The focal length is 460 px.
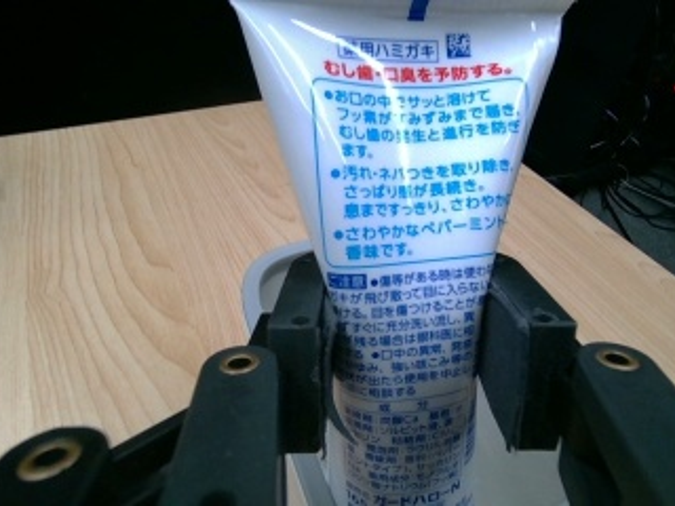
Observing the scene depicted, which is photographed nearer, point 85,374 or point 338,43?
point 338,43

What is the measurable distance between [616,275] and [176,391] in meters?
0.317

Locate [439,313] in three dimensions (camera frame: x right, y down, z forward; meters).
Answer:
(0.019, 0.011, 0.084)

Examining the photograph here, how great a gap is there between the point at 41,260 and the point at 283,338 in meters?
0.305

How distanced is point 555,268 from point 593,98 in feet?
4.171

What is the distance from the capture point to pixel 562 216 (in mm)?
386

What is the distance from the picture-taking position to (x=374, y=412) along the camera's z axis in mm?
90

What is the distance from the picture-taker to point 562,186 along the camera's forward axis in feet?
4.747

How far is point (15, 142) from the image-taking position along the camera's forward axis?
0.418 metres

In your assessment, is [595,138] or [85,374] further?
[595,138]

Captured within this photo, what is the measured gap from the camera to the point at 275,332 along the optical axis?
7.5 cm

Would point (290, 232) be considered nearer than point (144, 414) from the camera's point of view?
No

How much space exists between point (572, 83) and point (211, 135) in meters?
1.304

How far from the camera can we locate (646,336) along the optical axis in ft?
0.973

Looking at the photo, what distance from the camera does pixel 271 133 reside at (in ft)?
1.497

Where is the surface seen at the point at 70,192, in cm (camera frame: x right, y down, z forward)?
(-20.8, -4.7, 36.9)

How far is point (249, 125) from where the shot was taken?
465mm

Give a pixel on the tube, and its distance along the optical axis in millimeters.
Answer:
(403, 159), 79 millimeters
